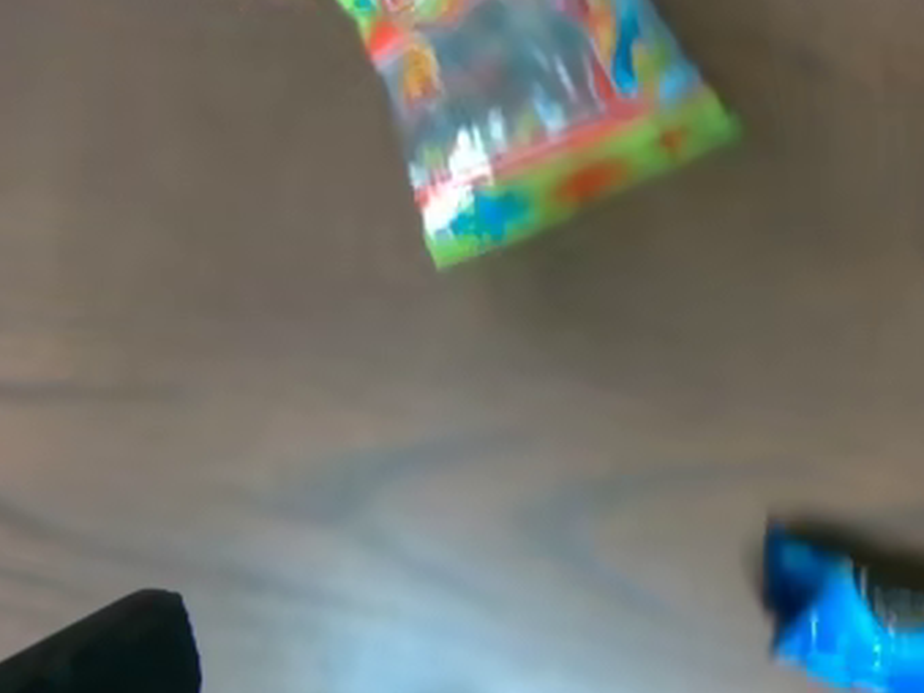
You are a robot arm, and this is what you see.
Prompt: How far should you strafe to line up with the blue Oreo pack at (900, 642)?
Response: 11.7 centimetres right.

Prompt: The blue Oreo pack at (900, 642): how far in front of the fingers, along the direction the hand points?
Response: 17.8 centimetres.

